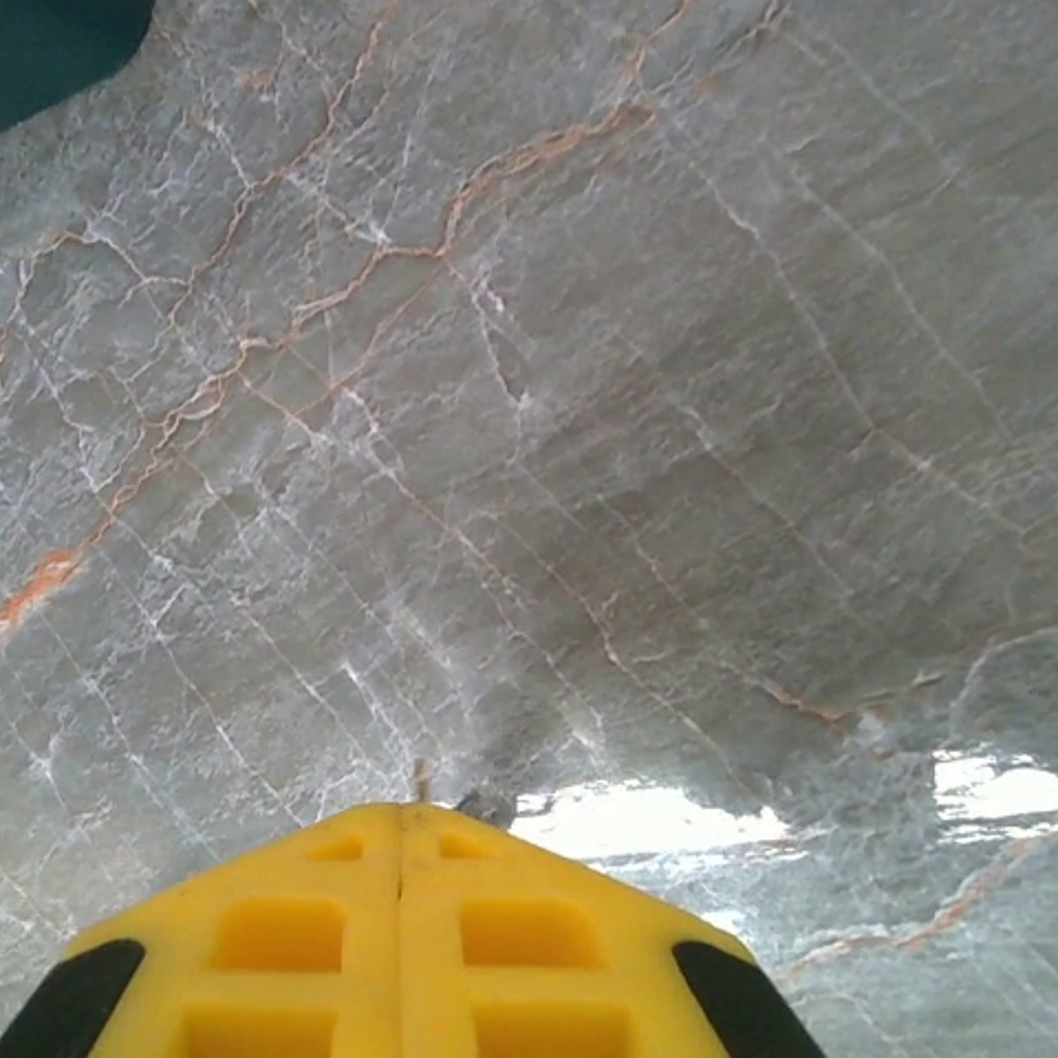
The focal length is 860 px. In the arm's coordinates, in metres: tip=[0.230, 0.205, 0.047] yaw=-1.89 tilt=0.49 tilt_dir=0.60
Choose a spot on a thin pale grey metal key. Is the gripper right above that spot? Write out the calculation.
Thin pale grey metal key: at (422, 781)
Where the gripper would land: (500, 731)
Gap right in the picture: about -0.013 m
Gap up in the picture: about -0.009 m
Picture right, in the arm's axes = (cos(yaw), sin(yaw)) = (cos(-1.89), sin(-1.89)) = (-0.314, -0.949)
Picture up, in the arm's axes = (-sin(yaw), cos(yaw)) = (0.949, -0.314)
Move = gap right * picture right + gap up * picture up = -0.013 * (-0.314, -0.949) + (-0.009) * (0.949, -0.314) = (-0.004, 0.015) m
New position = tip + move = (0.230, 0.205) + (-0.004, 0.015) = (0.226, 0.220) m
Distance to move = sqrt((-0.004)^2 + 0.015^2) = 0.016 m
Lined up (within 0.02 m)? 0.016 < 0.02, so yes
